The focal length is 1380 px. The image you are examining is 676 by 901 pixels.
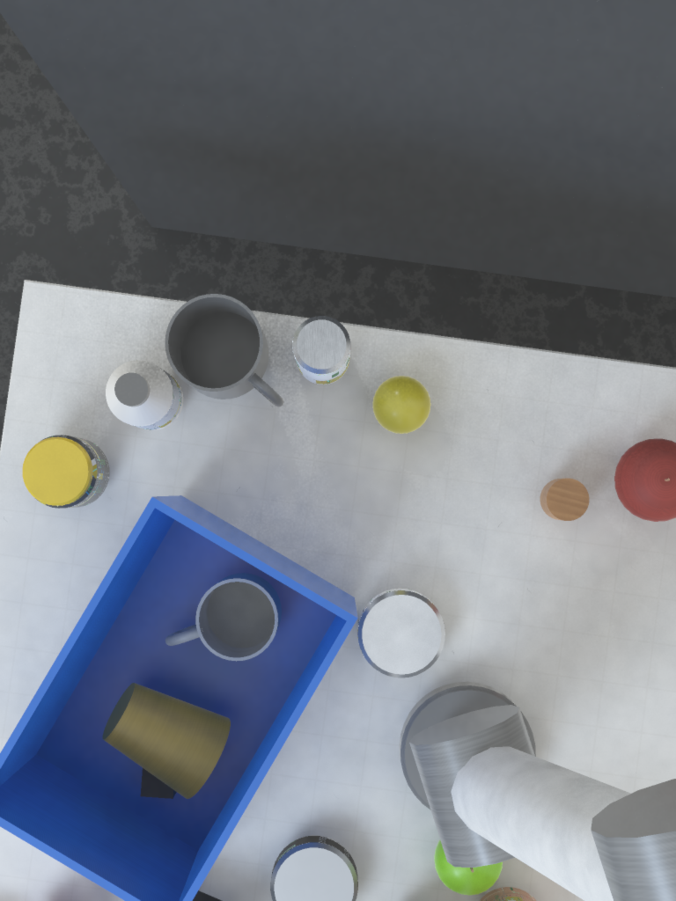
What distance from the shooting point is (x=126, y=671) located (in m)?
1.366

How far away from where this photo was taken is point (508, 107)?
128.7 centimetres

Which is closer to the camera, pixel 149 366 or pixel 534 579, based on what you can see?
pixel 149 366

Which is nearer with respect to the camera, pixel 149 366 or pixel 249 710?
pixel 149 366

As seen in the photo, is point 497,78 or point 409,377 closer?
point 497,78

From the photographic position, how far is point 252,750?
1.364m

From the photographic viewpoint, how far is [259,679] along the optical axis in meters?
1.366

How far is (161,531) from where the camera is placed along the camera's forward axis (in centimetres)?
131.3

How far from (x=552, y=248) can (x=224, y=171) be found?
494 millimetres

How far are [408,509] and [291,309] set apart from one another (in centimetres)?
87.7

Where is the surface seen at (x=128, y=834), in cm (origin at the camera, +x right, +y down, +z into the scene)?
(-19.6, 35.9, 128.8)

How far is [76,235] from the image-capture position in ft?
7.200

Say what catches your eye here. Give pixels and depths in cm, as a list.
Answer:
- cylinder (564, 499): 133.1 cm
- jar (65, 472): 127.7 cm

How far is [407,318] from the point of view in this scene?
2.191m

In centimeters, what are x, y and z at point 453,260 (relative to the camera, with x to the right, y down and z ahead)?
(17.8, -29.4, 212.5)

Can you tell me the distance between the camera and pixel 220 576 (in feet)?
4.490

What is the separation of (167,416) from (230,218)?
786 mm

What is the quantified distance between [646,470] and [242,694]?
1.478 ft
